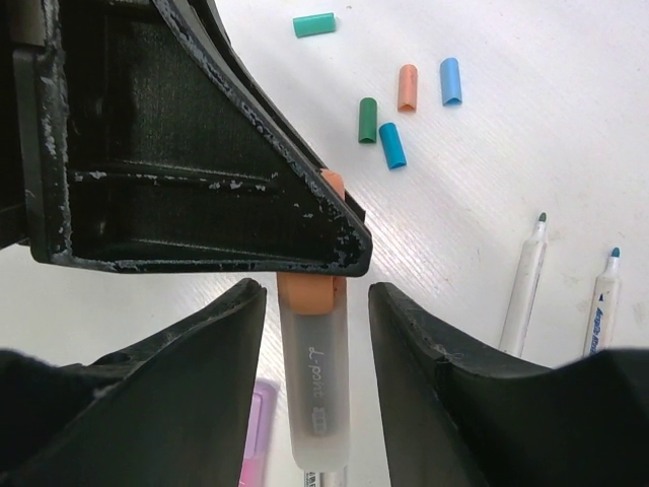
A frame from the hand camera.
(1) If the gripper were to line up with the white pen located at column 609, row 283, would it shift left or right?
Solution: Right
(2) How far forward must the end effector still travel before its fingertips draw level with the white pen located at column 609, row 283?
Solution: 5.3 cm
